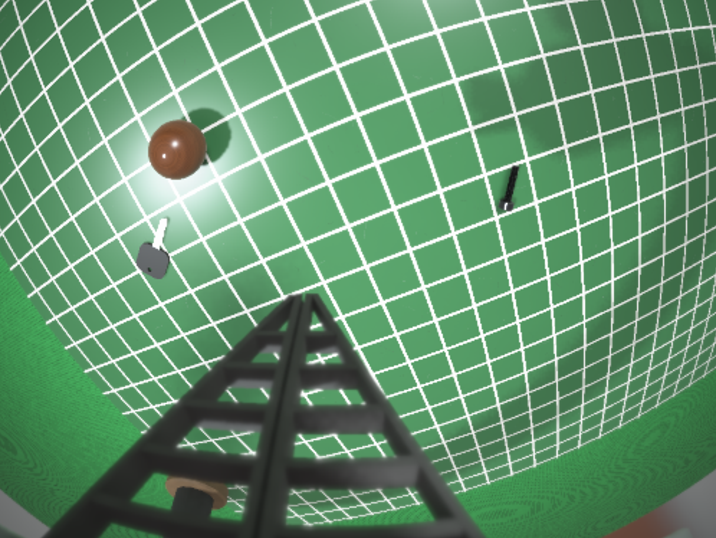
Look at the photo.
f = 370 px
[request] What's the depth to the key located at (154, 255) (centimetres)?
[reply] In camera coordinates, the key located at (154, 255) has a depth of 26.8 cm.
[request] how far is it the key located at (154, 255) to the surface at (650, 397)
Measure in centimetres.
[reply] Measured point to point, the key located at (154, 255) and the surface at (650, 397) are 62.1 cm apart.
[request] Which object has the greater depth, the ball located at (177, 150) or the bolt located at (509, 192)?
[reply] Between the ball located at (177, 150) and the bolt located at (509, 192), the object deeper in the scene is the bolt.
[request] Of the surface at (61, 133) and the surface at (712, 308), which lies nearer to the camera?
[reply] Comparing the surface at (61, 133) and the surface at (712, 308), the smaller distance from the camera belongs to the surface at (61, 133).
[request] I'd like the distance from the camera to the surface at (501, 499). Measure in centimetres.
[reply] The camera is separated from the surface at (501, 499) by 181.1 cm.
